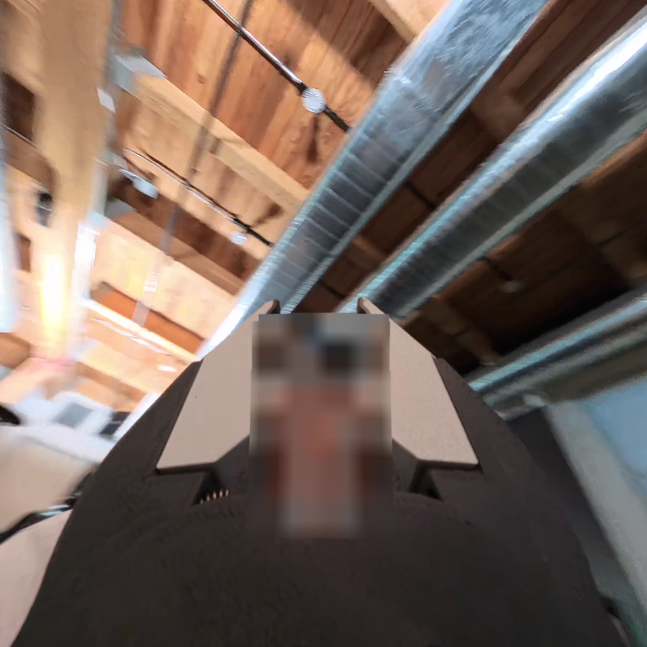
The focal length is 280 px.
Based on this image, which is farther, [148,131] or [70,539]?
[148,131]

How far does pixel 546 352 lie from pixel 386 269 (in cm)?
152.2

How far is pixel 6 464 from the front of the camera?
12.061ft

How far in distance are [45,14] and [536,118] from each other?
113.37 inches

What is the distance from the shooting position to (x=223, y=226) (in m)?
2.81

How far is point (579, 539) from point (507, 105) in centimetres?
223.0

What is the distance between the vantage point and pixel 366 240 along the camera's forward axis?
8.528 ft

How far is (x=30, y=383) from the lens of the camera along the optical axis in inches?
148.05

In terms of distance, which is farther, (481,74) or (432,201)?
(432,201)

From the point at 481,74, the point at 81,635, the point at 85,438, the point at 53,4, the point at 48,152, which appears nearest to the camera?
the point at 81,635

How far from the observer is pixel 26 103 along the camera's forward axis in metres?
2.31

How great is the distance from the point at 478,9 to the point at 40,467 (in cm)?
629.4

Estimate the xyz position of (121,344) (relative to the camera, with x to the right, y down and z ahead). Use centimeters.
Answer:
(-277.6, 28.5, 380.0)

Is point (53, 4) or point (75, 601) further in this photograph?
point (53, 4)

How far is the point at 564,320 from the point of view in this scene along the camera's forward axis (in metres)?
2.80

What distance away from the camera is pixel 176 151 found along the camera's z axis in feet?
8.16

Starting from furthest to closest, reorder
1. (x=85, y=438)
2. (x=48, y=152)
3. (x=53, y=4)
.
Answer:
(x=85, y=438), (x=48, y=152), (x=53, y=4)

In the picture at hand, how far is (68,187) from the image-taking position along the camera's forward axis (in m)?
2.35

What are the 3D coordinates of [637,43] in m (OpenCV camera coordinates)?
(1.308, -1.169, 1.160)

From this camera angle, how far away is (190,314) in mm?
3378

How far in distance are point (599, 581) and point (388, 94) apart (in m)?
2.22

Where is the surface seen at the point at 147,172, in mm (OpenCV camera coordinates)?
(-1689, -1453, 2648)

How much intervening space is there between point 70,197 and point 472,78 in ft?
10.26
